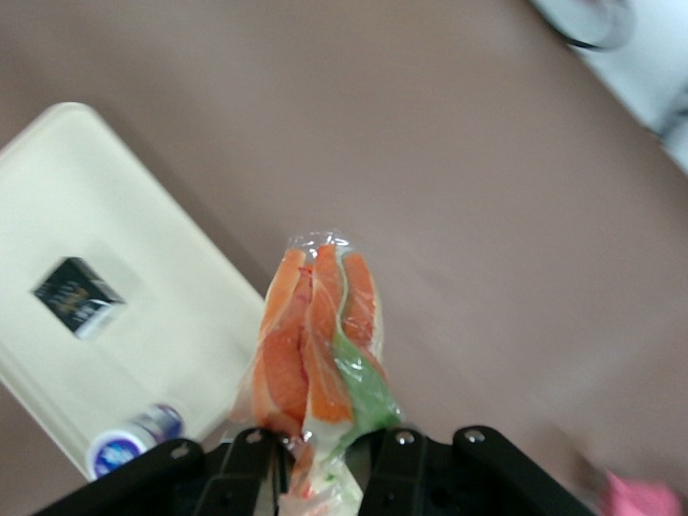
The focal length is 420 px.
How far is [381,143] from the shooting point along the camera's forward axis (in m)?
0.458

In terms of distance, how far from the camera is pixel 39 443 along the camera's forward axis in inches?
17.55

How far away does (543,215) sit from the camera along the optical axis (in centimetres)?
45.3

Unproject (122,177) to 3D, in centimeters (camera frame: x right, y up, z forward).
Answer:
(-25.2, 9.0, 45.7)

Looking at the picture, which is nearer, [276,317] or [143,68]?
[276,317]

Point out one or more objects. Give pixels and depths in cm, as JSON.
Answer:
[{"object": "sandwich", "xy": [318, 344], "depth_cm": 13.2}]

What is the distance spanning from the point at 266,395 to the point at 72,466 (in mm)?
460

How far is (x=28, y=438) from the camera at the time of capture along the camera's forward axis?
17.57 inches

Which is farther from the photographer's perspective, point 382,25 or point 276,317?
point 382,25

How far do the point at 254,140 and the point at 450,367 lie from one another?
32.9 cm

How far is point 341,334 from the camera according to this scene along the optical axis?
13.5cm

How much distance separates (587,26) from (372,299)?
0.476 meters

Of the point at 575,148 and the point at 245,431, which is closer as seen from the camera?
the point at 245,431

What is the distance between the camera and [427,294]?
1.478 ft

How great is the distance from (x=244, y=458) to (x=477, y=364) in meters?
0.391

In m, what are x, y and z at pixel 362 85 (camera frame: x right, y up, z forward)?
(0.016, 0.193, 0.460)

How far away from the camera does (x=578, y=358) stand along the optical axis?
446 mm

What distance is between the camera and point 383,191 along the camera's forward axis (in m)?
0.455
